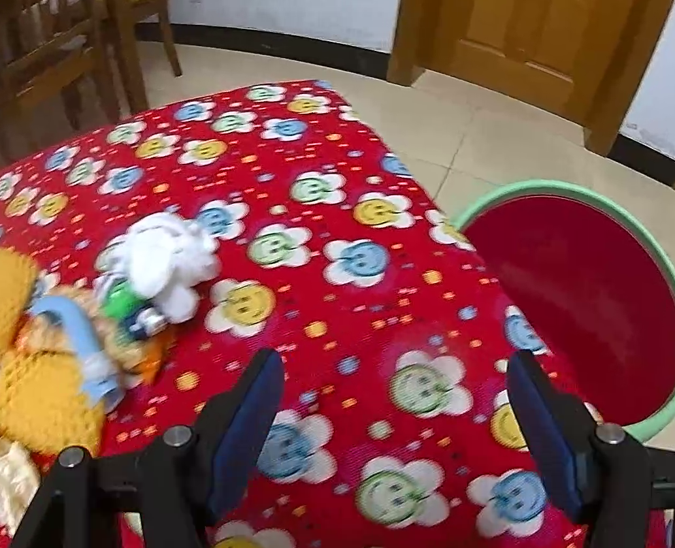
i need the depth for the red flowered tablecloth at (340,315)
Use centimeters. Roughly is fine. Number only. 22
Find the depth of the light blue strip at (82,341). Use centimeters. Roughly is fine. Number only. 16
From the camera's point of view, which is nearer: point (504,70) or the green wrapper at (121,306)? green wrapper at (121,306)
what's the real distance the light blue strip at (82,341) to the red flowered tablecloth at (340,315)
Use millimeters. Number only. 138
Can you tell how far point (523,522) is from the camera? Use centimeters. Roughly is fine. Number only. 15
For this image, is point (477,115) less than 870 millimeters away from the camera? nope
